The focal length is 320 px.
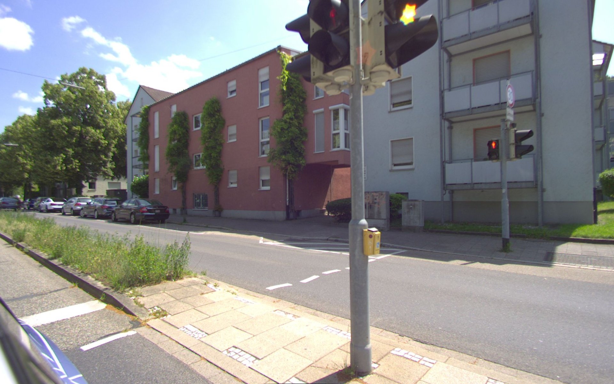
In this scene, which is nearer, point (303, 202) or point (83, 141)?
point (303, 202)

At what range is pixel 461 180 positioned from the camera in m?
12.1

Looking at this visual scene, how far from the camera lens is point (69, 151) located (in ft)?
116

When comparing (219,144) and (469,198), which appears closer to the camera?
(469,198)

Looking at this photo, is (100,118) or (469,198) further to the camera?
(100,118)

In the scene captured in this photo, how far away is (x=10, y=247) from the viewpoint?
9517 mm

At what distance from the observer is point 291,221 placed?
17.2 m

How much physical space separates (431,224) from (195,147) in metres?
17.0

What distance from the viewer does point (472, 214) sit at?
1296 centimetres

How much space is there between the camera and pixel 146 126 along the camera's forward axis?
2768 cm

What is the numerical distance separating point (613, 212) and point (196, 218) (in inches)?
867

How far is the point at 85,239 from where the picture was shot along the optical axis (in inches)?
350

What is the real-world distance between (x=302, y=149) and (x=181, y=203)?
11.9m

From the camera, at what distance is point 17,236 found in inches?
387

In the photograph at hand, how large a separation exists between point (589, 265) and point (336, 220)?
1049cm

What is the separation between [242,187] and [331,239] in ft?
30.8

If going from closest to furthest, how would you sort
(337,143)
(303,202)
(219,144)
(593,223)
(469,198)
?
1. (593,223)
2. (469,198)
3. (337,143)
4. (303,202)
5. (219,144)

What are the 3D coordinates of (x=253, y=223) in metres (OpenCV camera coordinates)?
(-2.62, 1.72, 17.13)

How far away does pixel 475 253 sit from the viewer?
855 centimetres

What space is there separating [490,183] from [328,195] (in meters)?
9.54

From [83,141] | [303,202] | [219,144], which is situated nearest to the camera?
[303,202]

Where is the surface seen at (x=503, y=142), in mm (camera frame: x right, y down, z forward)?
(7805, -1835, 12357)

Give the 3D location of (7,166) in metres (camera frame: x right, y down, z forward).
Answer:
(-43.79, -3.52, 47.34)
